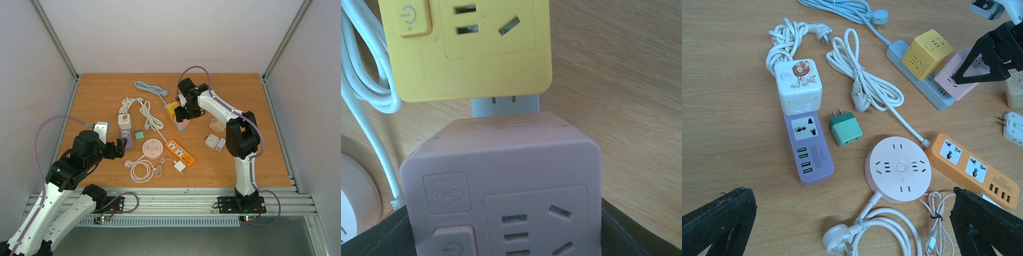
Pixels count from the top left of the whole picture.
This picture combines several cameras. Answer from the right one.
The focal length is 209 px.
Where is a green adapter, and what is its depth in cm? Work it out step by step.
Pixel: (846, 128)
Endpoints: (838, 115), (852, 142)
Span in the image = sqrt((852 - 838)^2 + (142 - 115)^2) = 30 px
True span: about 5.0 cm
Distance from the camera = focal length * true span / span in the image = 209 * 5.0 / 30 = 34.8 cm
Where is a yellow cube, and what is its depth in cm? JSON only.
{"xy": [927, 52], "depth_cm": 35.9}
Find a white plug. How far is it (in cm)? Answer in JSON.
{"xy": [834, 240], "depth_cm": 25.4}
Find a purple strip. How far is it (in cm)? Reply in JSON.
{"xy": [807, 146], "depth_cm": 30.0}
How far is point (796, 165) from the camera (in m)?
0.314
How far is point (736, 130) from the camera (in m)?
0.319
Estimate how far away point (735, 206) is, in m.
0.080
